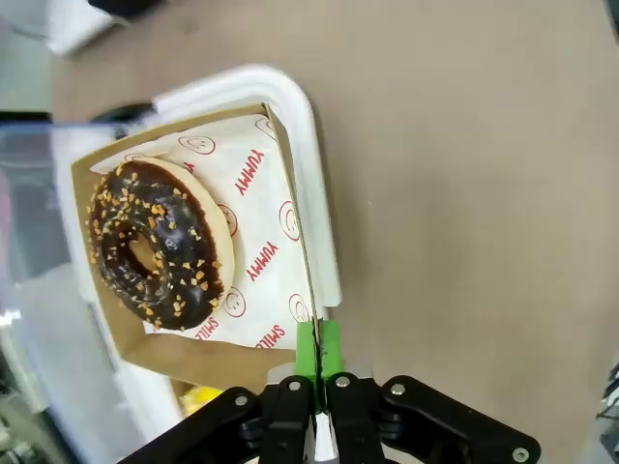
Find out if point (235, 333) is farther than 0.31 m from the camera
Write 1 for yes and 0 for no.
0
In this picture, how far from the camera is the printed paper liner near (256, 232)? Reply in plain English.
The estimated depth of the printed paper liner near (256, 232) from the camera is 0.165 m.
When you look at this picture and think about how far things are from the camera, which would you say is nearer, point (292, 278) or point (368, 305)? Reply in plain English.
Comparing how far point (292, 278) and point (368, 305) are from the camera, the nearer is point (292, 278).
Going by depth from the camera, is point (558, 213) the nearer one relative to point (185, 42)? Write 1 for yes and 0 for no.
1
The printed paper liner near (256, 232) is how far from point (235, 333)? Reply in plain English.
The estimated distance from the printed paper liner near (256, 232) to point (235, 333) is 0.066 m.
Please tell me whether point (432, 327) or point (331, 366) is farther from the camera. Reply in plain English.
Of point (432, 327) and point (331, 366), the more remote from the camera is point (432, 327).
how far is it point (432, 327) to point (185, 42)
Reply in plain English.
As the crow flies, point (432, 327) to point (185, 42) is 0.325 m.
